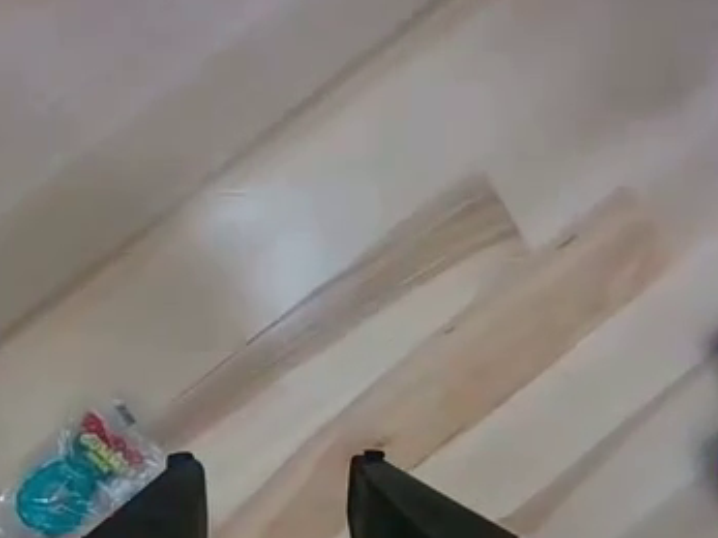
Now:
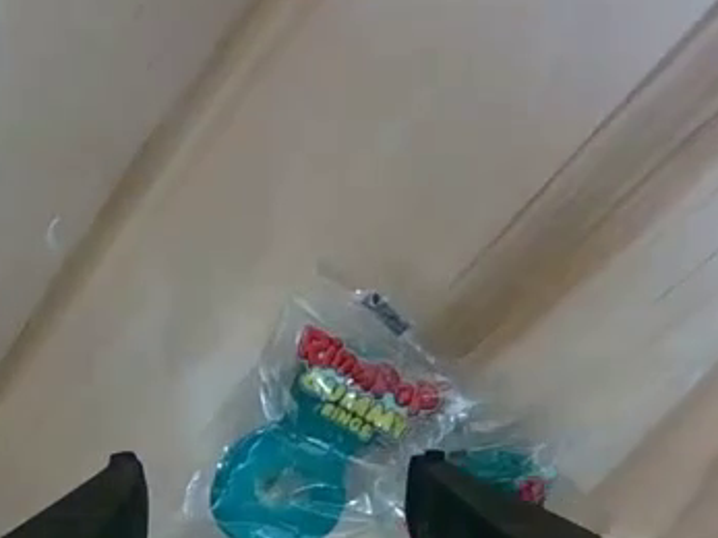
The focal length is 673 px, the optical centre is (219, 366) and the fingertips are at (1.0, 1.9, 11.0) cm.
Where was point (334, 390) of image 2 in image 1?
[95, 444]
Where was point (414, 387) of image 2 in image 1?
[132, 451]
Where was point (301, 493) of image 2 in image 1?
[66, 499]
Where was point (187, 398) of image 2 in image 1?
[17, 438]
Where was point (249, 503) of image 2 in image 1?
[38, 502]
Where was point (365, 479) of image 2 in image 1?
[100, 494]
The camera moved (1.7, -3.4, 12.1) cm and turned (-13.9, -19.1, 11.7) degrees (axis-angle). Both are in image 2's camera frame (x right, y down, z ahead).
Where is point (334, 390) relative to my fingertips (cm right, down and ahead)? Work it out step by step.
Same point in image 1: (95, 444)
Lens distortion: small
Corrected for the turn = (95, 444) rotated by (13.9, 19.1, -11.7) degrees = (323, 280)
Disparity in y = 280 - 390 = -110 px
Pixels from centre = 280 - 366 = -86 px
Depth = (focal length * move down - pixels from centre * move ahead) / disparity = (673 * (-3.4) - (-86) * 12.1) / (-110) = (-2288.2 - (-1040.6)) / (-110) = -1247.6 / (-110) = 11.3 cm
Right of the camera = (x - centre x) * depth / focal length = (334 - 219) * 11.3 / 673 = 1.9 cm
Down from the camera = (y - centre y) * depth / focal length = (390 - 366) * 11.3 / 673 = 0.4 cm
Offset = (right, down, depth) - fingertips = (1.9, 0.4, 11.3) - (1.0, 1.9, 11.0) = (0.9, -1.5, 0.3) cm
Is that point where the fingertips would close? maybe
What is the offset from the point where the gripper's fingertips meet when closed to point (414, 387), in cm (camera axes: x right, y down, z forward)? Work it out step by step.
Same point in image 1: (132, 451)
Lens distortion: small
Corrected for the turn = (132, 451) rotated by (13.9, 19.1, -11.7) degrees = (361, 279)
Disparity in y = 279 - 387 = -108 px
Pixels from centre = 279 - 366 = -87 px
Depth = (focal length * move down - pixels from centre * move ahead) / disparity = (673 * (-3.4) - (-87) * 12.1) / (-108) = (-2288.2 - (-1052.7)) / (-108) = -1235.5 / (-108) = 11.4 cm
Right of the camera = (x - centre x) * depth / focal length = (414 - 219) * 11.4 / 673 = 3.3 cm
Down from the camera = (y - centre y) * depth / focal length = (387 - 366) * 11.4 / 673 = 0.4 cm
Offset = (right, down, depth) - fingertips = (3.3, 0.4, 11.4) - (1.0, 1.9, 11.0) = (2.3, -1.5, 0.4) cm
Is that point where the fingertips would close? maybe
